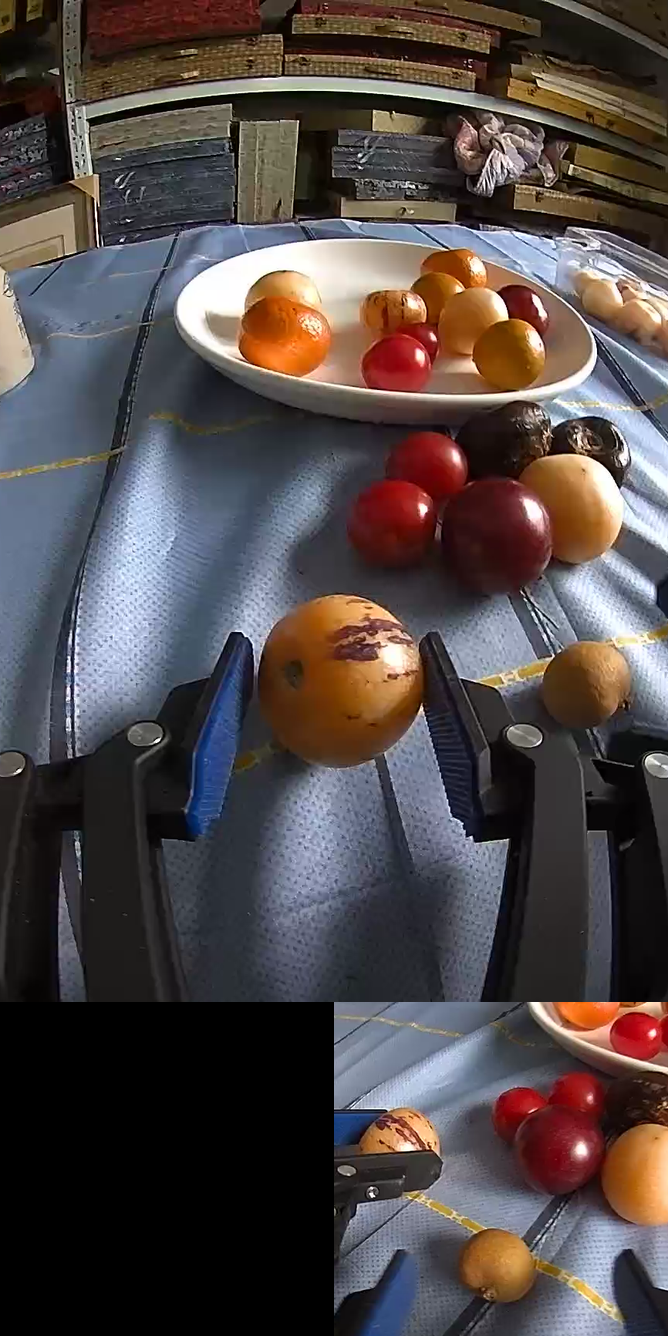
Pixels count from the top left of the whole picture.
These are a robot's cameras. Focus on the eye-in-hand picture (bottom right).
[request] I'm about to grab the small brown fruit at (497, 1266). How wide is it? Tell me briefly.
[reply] To fit around the small brown fruit at (497, 1266), the fingers should spread 3.0 centimetres.
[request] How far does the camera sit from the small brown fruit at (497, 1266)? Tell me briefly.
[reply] In this image, the depth of the small brown fruit at (497, 1266) is roughly 13.2 centimetres.
